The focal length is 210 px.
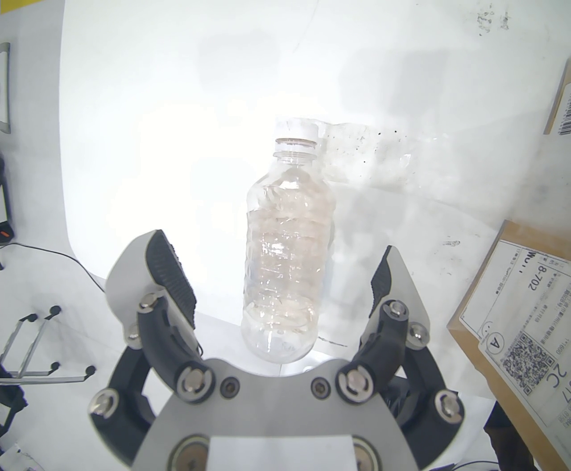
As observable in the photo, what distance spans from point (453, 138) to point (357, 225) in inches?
3.77

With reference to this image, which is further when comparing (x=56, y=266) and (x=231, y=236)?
(x=56, y=266)

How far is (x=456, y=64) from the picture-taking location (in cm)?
14.0

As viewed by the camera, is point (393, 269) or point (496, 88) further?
point (496, 88)

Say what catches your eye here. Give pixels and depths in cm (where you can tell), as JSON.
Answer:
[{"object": "cardboard box", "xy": [513, 312]}, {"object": "printed label", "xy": [530, 329]}, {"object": "white table", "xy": [179, 89], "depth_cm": 19.0}, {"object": "white cap", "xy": [298, 130], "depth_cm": 13.7}, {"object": "clear plastic bottle", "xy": [287, 250]}]

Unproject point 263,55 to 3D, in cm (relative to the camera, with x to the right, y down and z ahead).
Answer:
(-1.2, -14.9, 16.7)

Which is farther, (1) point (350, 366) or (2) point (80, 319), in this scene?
(2) point (80, 319)

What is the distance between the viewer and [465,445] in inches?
21.78

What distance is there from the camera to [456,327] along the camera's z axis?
0.178m

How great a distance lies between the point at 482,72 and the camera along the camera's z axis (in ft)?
0.450

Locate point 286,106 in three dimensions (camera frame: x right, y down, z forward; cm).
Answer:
(0.7, -10.9, 17.4)

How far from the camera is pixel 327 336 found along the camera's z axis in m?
0.223

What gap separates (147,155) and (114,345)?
1.570 meters

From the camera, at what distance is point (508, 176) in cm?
15.1

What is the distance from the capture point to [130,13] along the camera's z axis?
0.181 meters

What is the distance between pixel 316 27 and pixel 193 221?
19.8cm

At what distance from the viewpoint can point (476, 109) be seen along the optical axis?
0.474ft

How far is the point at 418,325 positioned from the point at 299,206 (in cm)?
8.7
